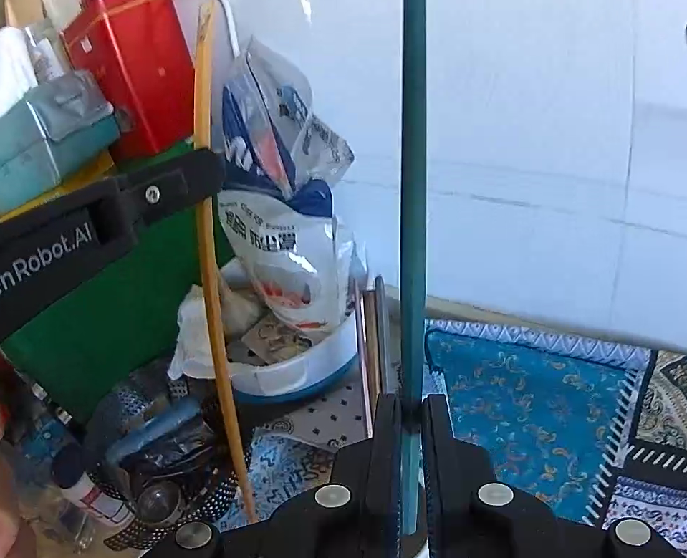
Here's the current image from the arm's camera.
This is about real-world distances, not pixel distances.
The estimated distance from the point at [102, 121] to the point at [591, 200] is 18.2in.
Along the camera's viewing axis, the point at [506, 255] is 14.1in out.
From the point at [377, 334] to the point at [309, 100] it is 6.9in.
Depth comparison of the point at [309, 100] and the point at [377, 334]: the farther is the point at [309, 100].
